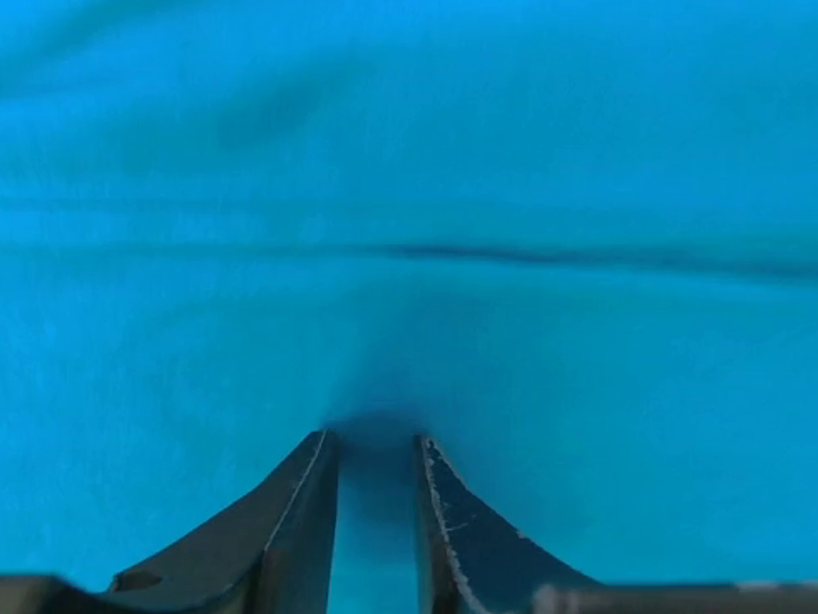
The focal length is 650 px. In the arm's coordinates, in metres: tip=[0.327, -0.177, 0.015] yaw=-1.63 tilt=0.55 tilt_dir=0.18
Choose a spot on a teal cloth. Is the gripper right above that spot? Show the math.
Teal cloth: pixel (571, 204)
Where the gripper would land: (376, 437)
Offset right in the image ≈ 0.040 m
Offset up in the image ≈ 0.054 m
Image right, in the arm's axes = (cos(yaw), sin(yaw)) = (cos(-1.63), sin(-1.63)) = (-0.059, -0.998)
Image up, in the arm's axes = (-sin(yaw), cos(yaw)) = (0.998, -0.059)
Move = offset right × image right + offset up × image up = 0.040 × (-0.059, -0.998) + 0.054 × (0.998, -0.059) = (0.052, -0.043) m
Goal = tip + move = (0.327, -0.177) + (0.052, -0.043) = (0.379, -0.220) m
Length of the move = √(0.052² + (-0.043)²) = 0.067 m
Lined up (within 0.02 m)? 0.067 ≥ 0.02, so no
